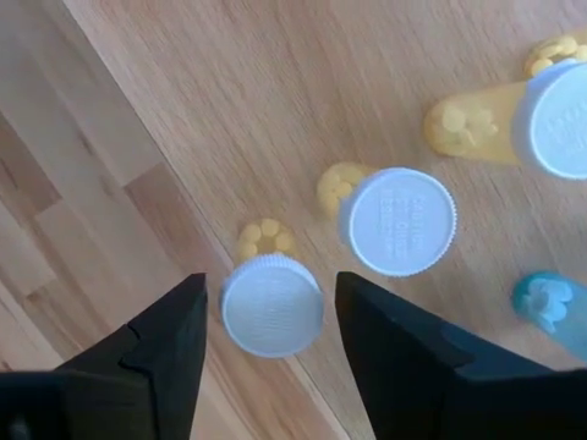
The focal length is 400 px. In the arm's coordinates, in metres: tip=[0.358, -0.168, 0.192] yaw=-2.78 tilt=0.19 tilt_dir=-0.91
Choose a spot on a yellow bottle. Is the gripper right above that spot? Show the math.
Yellow bottle: at (270, 306)
Spot straight below the gripper: (279, 288)
Error right in the picture ≈ -0.002 m
Error up in the picture ≈ -0.002 m
Picture right, in the arm's axes = (cos(yaw), sin(yaw)) = (cos(-2.78), sin(-2.78)) = (-0.935, -0.354)
Picture up, in the arm's axes = (-sin(yaw), cos(yaw)) = (0.354, -0.935)
Move = error right × picture right + error up × picture up = -0.002 × (-0.935, -0.354) + (-0.002) × (0.354, -0.935) = (0.001, 0.003) m
New position = tip + move = (0.358, -0.168) + (0.001, 0.003) = (0.359, -0.165) m
Distance to move = √(0.001² + 0.003²) = 0.003 m
Lined up (within 0.02 m)? 0.003 < 0.02, so yes
